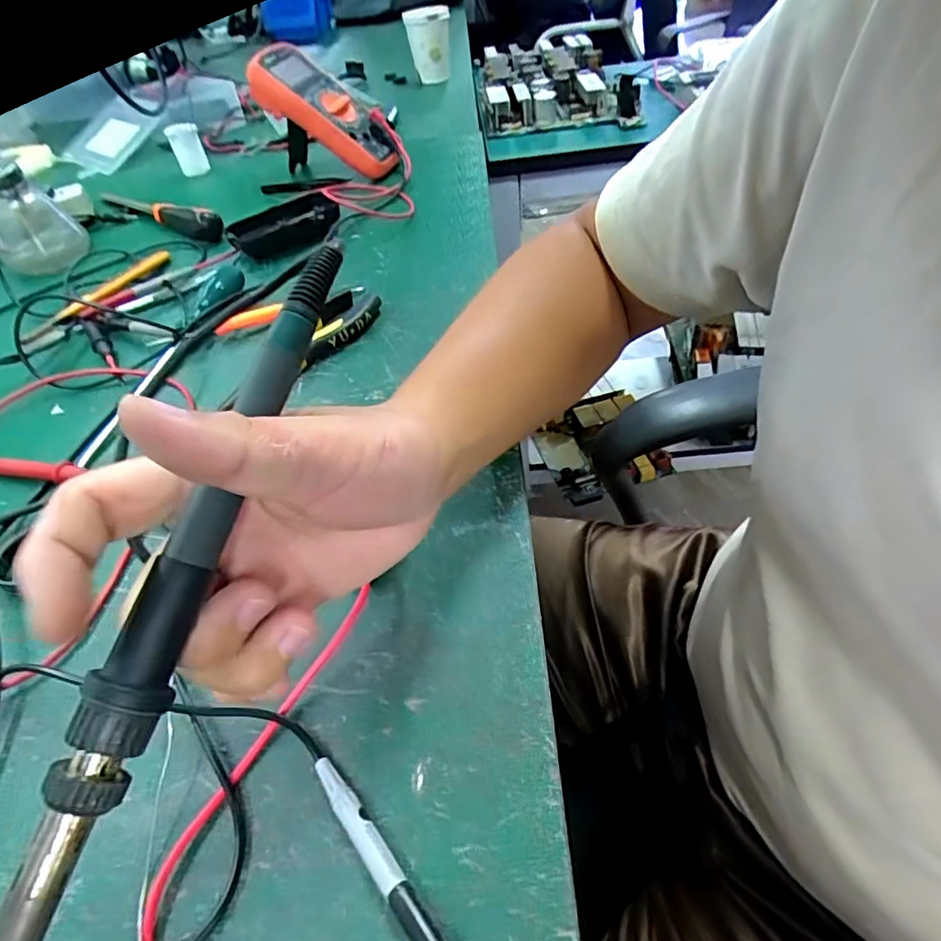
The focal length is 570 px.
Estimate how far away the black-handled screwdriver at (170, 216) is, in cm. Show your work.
Edge pixels: (102, 201), (224, 225)
Physical size across the line of sight ≈ 13.8 cm
Apparent size = √((224 − 102)² + (225 − 201)²) = 124 px
Depth = focal length × physical size ÷ apparent size = 570 × 13.8 ÷ 124 = 63.4 cm
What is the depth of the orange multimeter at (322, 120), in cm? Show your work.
Edge pixels: (247, 62), (386, 177)
Physical size across the line of sight ≈ 20.2 cm
Apparent size = √((386 − 247)² + (177 − 62)²) = 180 px
Depth = focal length × physical size ÷ apparent size = 570 × 20.2 ÷ 180 = 64.0 cm
